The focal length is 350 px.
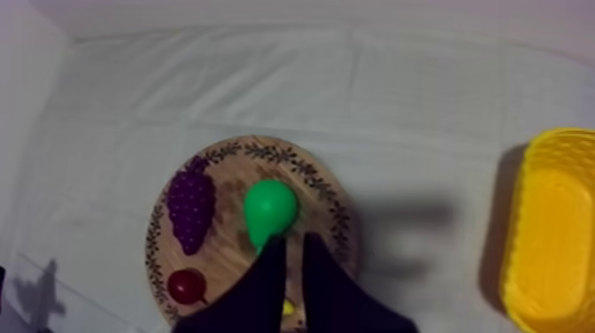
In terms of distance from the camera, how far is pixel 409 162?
417mm

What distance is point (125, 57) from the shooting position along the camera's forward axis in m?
0.626

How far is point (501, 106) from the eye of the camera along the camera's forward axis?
0.409 meters

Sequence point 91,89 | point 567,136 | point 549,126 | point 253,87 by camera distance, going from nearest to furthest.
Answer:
point 567,136 < point 549,126 < point 253,87 < point 91,89

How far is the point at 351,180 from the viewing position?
1.410ft

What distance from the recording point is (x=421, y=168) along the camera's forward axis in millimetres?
411

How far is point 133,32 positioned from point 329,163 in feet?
1.779

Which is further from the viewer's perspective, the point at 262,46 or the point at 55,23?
the point at 55,23

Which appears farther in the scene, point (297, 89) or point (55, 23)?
point (55, 23)

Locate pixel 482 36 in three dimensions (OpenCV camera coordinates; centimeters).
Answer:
(26.6, -19.9, 44.6)

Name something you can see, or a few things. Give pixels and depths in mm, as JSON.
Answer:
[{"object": "pear", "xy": [269, 208], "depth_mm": 389}]

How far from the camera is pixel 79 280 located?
488mm

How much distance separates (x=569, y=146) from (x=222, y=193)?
44.9 cm

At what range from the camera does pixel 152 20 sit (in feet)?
1.980

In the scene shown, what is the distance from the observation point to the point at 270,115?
0.488 meters

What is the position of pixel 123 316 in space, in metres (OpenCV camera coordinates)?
(-0.286, 0.232, 0.445)

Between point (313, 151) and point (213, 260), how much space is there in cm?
19.9

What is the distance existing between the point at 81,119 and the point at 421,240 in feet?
2.222
